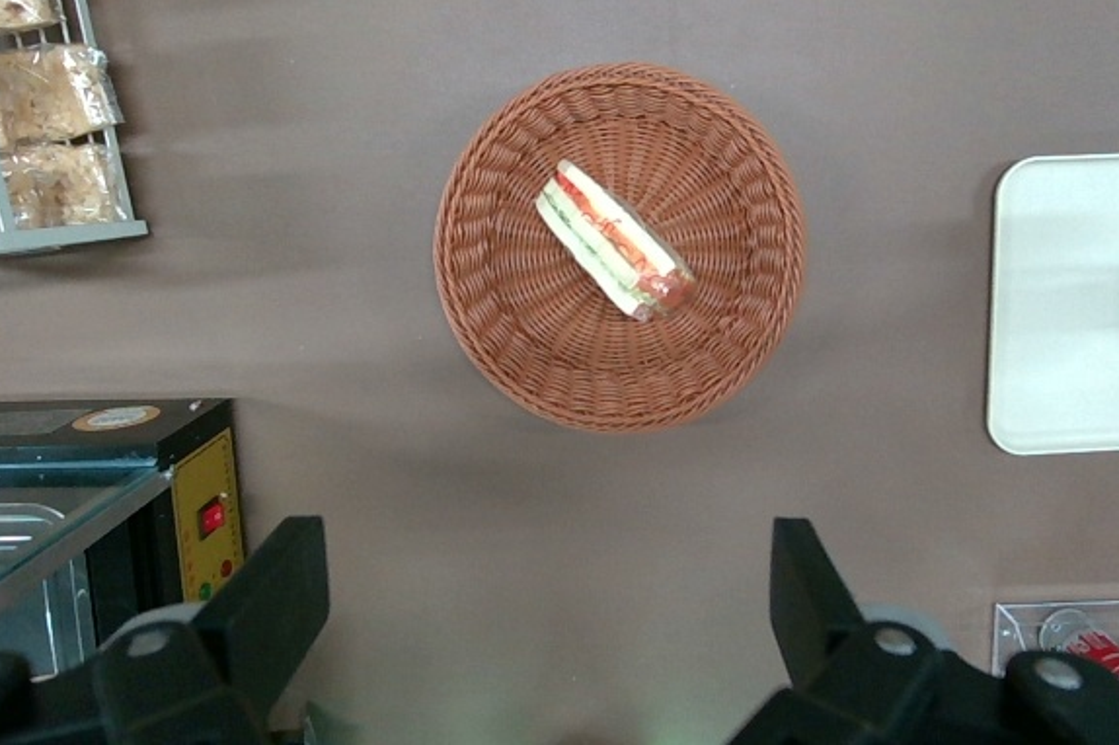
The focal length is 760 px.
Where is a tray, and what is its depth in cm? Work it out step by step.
Pixel: (1094, 297)
Endpoints: (1107, 155), (1107, 449)
Apparent size = 449 − 155 = 294 px
Actual size ≈ 25.4 cm
Distance = focal length × actual size ÷ apparent size = 760 × 25.4 ÷ 294 = 65.7 cm
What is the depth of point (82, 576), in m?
0.506
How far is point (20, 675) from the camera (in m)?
0.095
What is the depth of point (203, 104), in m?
0.596
